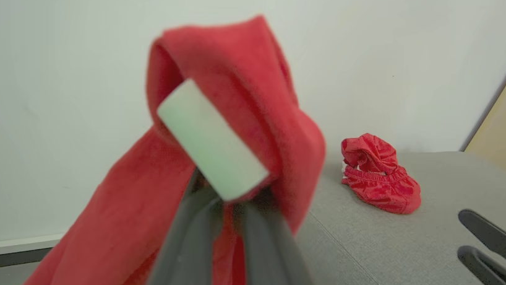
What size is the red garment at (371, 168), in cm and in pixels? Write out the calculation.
True size ≈ 18.0 cm
Edge pixels: (342, 142), (416, 207)
Apparent size = √((416 − 342)² + (207 − 142)²) = 98 px
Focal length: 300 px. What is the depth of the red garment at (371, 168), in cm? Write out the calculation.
Distance from the camera = focal length × true size ÷ apparent size = 300 × 18.0 ÷ 98 = 55.1 cm
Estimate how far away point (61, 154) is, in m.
0.583
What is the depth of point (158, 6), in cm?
53.9
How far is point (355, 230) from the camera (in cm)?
51.6
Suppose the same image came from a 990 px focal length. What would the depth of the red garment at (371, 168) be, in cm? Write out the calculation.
Distance from the camera = focal length × true size ÷ apparent size = 990 × 18.0 ÷ 98 = 181.8 cm
